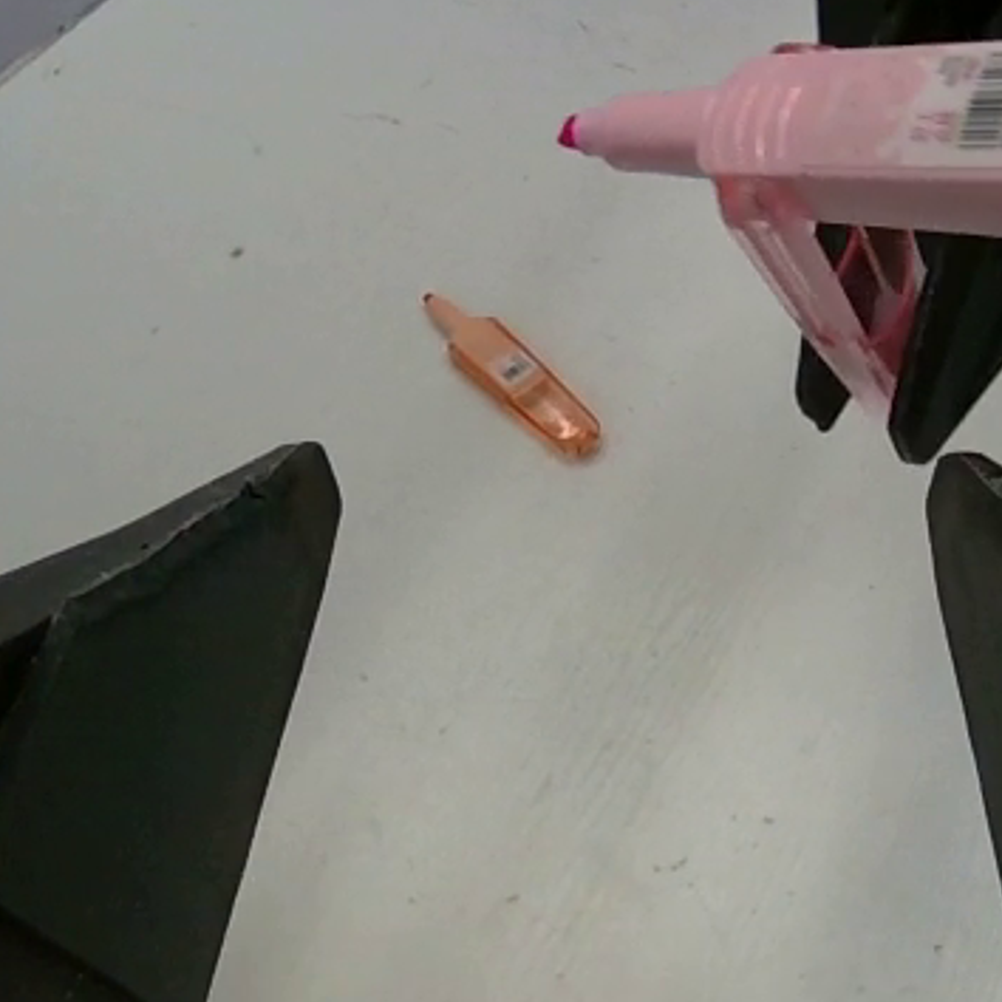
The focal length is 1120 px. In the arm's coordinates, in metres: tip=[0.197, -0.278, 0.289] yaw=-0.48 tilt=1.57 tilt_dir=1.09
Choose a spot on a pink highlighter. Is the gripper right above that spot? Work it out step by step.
Pink highlighter: at (966, 140)
Where the gripper would land: (685, 930)
Gap right in the picture ≈ 0.040 m
Gap up in the picture ≈ 0.012 m
Picture right, in the arm's axes = (cos(yaw), sin(yaw)) = (cos(-0.48), sin(-0.48)) = (0.887, -0.462)
Picture up, in the arm's axes = (-sin(yaw), cos(yaw)) = (0.462, 0.887)
Move = gap right × picture right + gap up × picture up = 0.040 × (0.887, -0.462) + 0.012 × (0.462, 0.887) = (0.041, -0.008) m
New position = tip + move = (0.197, -0.278) + (0.041, -0.008) = (0.238, -0.286) m
Distance to move = √(0.041² + (-0.008)²) = 0.042 m
Lined up (within 0.02 m)? 0.042 ≥ 0.02, so no
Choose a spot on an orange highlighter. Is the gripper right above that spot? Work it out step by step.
Orange highlighter: at (496, 360)
Where the gripper would land: (685, 930)
Gap right in the picture ≈ -0.082 m
Gap up in the picture ≈ 0.223 m
Picture right, in the arm's axes = (cos(yaw), sin(yaw)) = (cos(-0.48), sin(-0.48)) = (0.887, -0.462)
Picture up, in the arm's axes = (-sin(yaw), cos(yaw)) = (0.462, 0.887)
Move = gap right × picture right + gap up × picture up = -0.082 × (0.887, -0.462) + 0.223 × (0.462, 0.887) = (0.030, 0.236) m
New position = tip + move = (0.197, -0.278) + (0.030, 0.236) = (0.227, -0.042) m
Distance to move = √(0.030² + 0.236²) = 0.238 m
Lined up (within 0.02 m)? 0.238 ≥ 0.02, so no
